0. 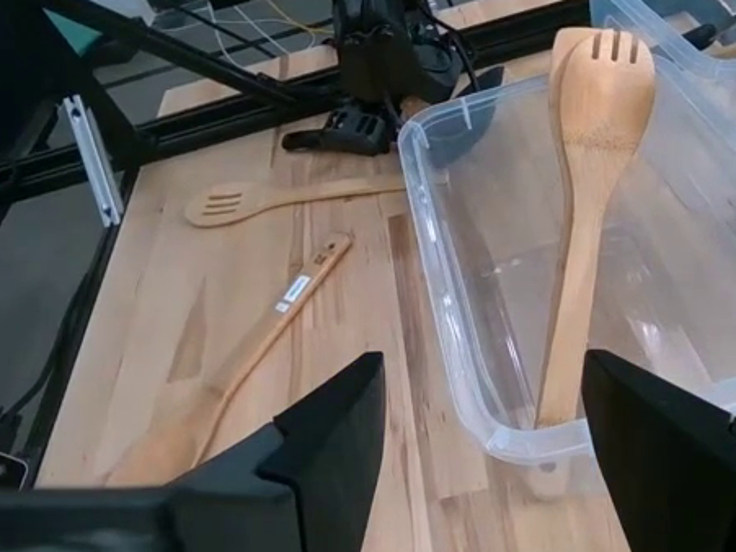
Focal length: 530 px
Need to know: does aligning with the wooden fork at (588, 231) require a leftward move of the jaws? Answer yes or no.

no

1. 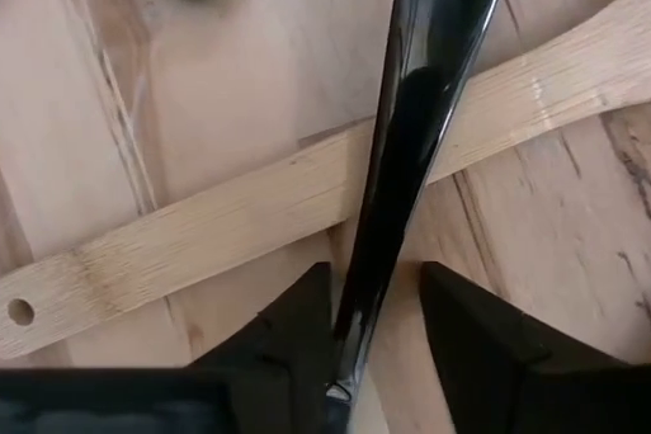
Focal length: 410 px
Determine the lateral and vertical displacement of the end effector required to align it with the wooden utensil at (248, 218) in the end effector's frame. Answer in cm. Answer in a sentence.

The horizontal and vertical correction to target the wooden utensil at (248, 218) is 3.5 cm to the left and 1.5 cm up.

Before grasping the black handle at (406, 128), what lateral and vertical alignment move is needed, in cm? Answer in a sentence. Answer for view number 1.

The horizontal and vertical correction to target the black handle at (406, 128) is 0.3 cm to the right and 4.0 cm up.

